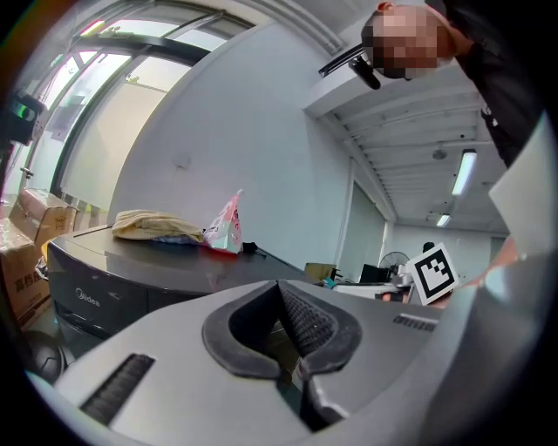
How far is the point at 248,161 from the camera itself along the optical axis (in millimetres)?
960

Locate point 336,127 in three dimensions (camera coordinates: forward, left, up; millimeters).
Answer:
(1458, -781, 1246)

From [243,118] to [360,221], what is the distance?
274.4cm

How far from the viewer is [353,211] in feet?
7.51

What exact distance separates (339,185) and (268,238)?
1296 millimetres

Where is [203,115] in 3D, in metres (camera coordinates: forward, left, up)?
(0.723, 0.542, 0.763)

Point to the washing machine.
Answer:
(132,271)

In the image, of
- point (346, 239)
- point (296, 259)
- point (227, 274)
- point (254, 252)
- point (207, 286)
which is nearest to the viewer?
point (207, 286)

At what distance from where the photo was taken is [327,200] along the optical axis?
1569 mm

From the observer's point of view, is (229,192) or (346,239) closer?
(229,192)

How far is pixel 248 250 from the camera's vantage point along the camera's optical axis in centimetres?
52.0

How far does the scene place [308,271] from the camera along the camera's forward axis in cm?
143.0

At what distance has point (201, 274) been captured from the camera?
0.20 meters

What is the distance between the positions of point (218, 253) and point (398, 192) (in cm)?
407.1

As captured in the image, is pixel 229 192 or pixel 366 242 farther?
pixel 366 242

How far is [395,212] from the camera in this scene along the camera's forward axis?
384.3cm

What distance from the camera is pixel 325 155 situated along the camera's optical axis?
4.935 feet

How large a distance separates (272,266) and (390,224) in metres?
5.55
